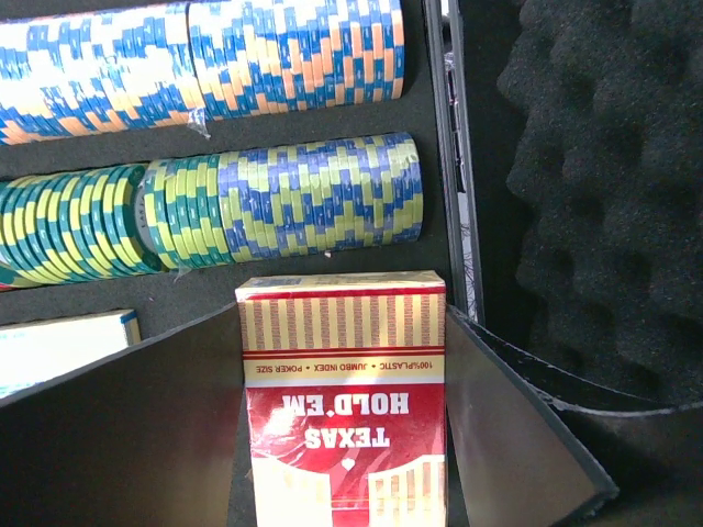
Prompt: Report the depth value at the spot at pixel 593,346. No need to be exact. Say it as you would aloud.
Response: Five inches.

Prompt: distance from camera to the spot at pixel 607,177? No need to be exact. Say it as you would aloud.
Response: Four inches.

Prompt: Which lies at the greater depth: the spot at pixel 443,269 or the spot at pixel 300,363?
Response: The spot at pixel 443,269.

Prompt: Please compute the straight-line distance between the spot at pixel 33,127 and the spot at pixel 676,301. No need to be exact. Say it as you would aloud.
Response: Eight inches.

Prompt: Measured from the camera, is the spot at pixel 621,333 farther than the spot at pixel 33,127?
Response: No.

Prompt: Depth of the spot at pixel 676,301 from the viewer? No need to be exact. Say it as you would aloud.
Response: Four inches.

Prompt: I need the actual distance from the spot at pixel 593,346 to the spot at pixel 443,269, not the on-screen one. No need to be exact. Say it as you would aloud.
Response: Two inches.

